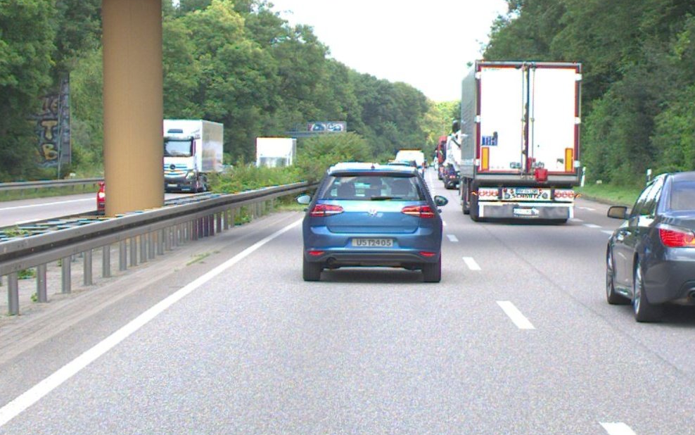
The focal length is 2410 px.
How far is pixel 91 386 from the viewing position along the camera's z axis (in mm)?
15817

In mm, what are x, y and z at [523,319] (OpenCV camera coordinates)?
(1699, 977, 23208)

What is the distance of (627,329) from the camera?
21968 millimetres

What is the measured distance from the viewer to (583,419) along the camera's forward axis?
47.6 ft

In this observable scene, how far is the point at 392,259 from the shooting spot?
28495mm

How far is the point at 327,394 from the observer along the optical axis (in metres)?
15.7

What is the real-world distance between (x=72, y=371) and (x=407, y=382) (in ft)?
7.75

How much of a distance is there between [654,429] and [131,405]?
10.5ft

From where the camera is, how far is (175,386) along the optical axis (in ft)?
52.4

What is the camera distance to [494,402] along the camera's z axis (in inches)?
602

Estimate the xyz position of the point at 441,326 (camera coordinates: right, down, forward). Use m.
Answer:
(0.87, 0.99, 22.16)

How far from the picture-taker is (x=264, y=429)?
13.6m

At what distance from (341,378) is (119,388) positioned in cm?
178

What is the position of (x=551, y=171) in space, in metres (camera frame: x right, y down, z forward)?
(4.87, -1.09, 57.63)

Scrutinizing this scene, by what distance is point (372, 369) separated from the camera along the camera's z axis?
17.6 meters
